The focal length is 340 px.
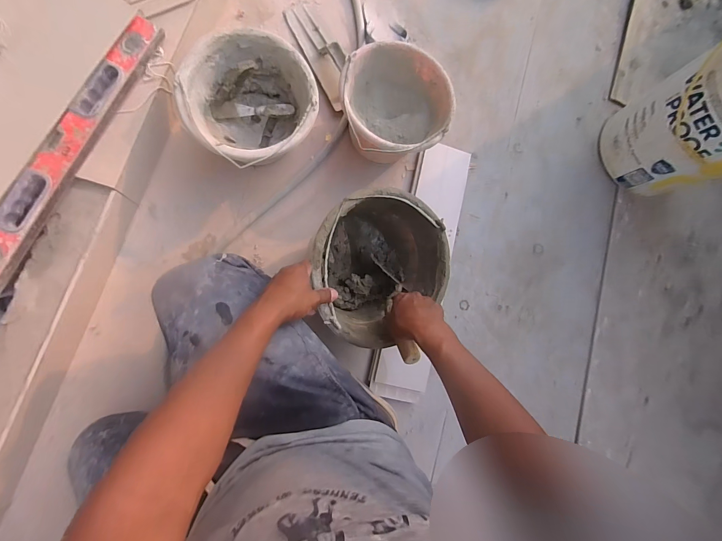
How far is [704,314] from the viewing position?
93.1 cm

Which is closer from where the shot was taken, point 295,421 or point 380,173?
point 295,421

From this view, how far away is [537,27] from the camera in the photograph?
92.7 cm

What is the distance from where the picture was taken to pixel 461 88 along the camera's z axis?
871 mm

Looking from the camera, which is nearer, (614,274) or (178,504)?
(178,504)

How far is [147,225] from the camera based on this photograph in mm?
716

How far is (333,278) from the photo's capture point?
0.71 m

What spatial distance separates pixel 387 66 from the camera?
2.353ft

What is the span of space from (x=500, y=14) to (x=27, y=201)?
1177 mm

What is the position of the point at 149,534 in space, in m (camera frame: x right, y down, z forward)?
(-0.152, 0.190, 0.241)

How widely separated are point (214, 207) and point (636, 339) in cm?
108.8

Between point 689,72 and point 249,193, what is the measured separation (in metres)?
0.97

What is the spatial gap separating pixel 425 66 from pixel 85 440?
0.94m

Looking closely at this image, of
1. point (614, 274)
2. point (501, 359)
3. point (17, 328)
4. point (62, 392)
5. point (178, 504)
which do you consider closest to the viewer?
point (178, 504)

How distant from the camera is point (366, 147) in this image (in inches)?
26.05

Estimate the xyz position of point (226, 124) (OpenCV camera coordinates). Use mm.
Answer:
(-282, -306, 702)

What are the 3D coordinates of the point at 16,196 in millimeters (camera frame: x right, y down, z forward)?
(-591, -127, 573)

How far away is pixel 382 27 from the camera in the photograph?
833mm

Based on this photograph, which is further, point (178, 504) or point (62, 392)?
point (62, 392)

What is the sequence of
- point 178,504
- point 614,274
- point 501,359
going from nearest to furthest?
point 178,504 < point 501,359 < point 614,274

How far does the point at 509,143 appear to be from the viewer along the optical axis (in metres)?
0.88

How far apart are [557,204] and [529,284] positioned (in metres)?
0.22

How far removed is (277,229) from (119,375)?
17.40 inches
